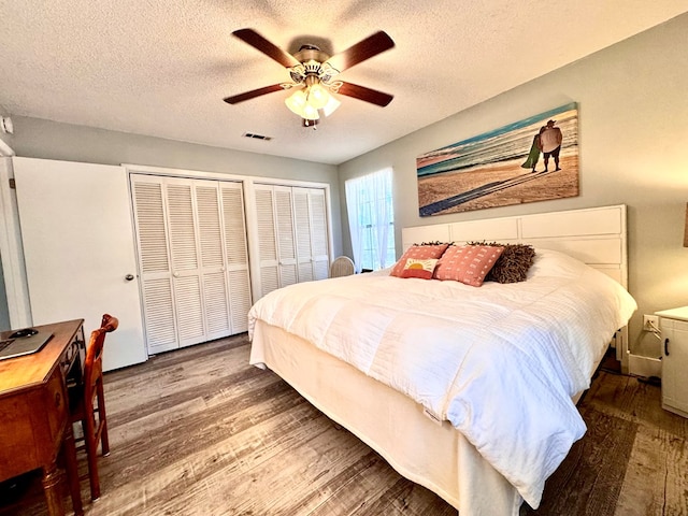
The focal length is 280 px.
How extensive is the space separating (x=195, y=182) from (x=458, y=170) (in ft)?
9.75

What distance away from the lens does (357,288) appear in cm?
194

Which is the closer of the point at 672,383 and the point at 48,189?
the point at 672,383

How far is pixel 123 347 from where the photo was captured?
2734 millimetres

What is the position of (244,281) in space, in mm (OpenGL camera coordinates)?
(-1316, -306, -3691)

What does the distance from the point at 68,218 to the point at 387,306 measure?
2943 millimetres

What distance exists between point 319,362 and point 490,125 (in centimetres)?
261

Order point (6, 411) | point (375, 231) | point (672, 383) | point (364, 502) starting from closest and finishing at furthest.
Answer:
point (6, 411) < point (364, 502) < point (672, 383) < point (375, 231)

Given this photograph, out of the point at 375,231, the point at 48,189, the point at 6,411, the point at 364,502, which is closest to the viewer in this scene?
the point at 6,411

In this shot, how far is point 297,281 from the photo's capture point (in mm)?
4117

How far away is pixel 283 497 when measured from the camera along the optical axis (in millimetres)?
1255

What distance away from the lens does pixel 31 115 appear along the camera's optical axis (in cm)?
245

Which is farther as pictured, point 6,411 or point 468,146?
point 468,146

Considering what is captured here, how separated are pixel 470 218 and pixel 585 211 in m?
0.92

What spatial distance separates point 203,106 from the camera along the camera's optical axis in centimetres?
247

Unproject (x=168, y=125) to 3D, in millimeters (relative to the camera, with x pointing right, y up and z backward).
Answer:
(-1753, 1324, -2781)

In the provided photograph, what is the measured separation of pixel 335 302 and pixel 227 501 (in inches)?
40.8

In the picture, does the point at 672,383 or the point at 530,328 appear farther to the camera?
the point at 672,383

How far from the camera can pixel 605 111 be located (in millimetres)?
2041

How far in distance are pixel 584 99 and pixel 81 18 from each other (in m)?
3.27

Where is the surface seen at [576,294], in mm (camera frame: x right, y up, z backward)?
(1262, -195, -1513)

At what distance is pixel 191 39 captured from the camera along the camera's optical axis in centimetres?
166

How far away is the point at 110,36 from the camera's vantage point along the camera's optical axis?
5.24ft
